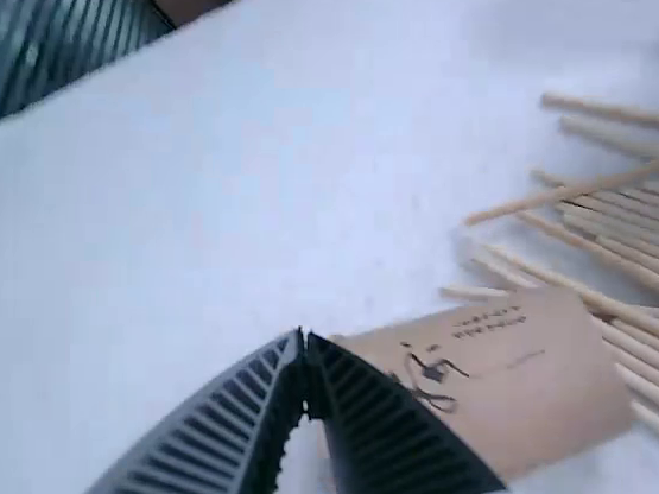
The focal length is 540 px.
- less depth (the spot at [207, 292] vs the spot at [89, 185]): The spot at [207, 292]
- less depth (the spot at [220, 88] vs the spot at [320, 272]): The spot at [320, 272]
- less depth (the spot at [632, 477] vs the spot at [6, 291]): The spot at [632, 477]
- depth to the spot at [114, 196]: 0.379 m
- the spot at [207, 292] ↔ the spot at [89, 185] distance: 0.166 m
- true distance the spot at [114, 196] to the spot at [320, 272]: 0.189 m
